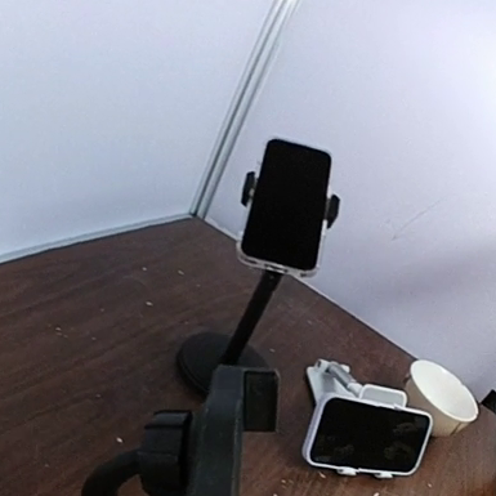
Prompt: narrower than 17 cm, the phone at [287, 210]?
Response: yes

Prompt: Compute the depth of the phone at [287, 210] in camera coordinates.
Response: 39.0 cm

